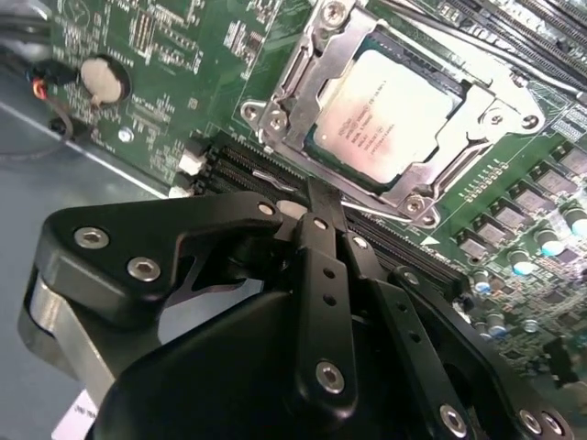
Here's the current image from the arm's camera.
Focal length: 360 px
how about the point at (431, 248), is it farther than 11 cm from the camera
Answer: Yes.
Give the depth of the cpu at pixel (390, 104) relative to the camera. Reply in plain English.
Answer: Maybe 13.6 cm.
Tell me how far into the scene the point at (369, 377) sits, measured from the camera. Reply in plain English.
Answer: The camera is 7.8 cm from the point at (369, 377).
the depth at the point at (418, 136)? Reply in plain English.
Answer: Its depth is about 14.1 cm.
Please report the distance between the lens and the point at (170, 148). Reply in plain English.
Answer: Depth: 18.3 cm.
